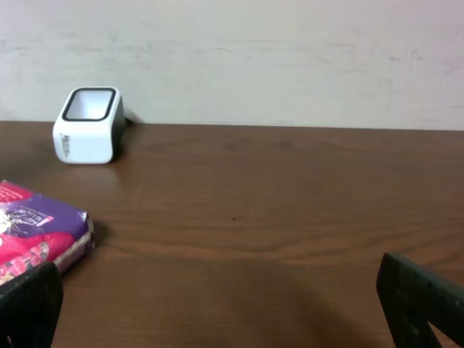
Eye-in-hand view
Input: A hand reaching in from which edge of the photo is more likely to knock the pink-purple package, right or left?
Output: left
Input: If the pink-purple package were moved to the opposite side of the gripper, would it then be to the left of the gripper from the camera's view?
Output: no
